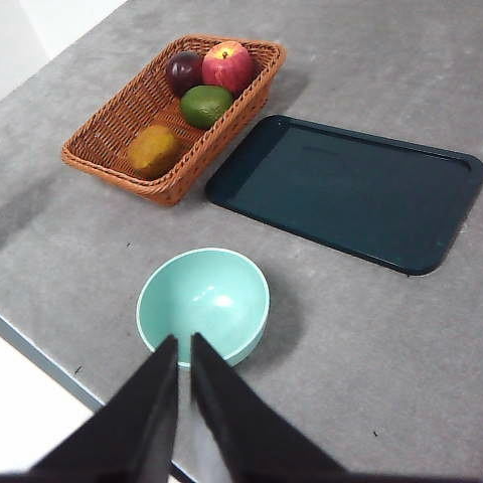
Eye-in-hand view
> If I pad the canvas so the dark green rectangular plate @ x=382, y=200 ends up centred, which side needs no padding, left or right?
Left.
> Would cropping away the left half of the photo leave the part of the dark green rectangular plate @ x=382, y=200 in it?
Yes.
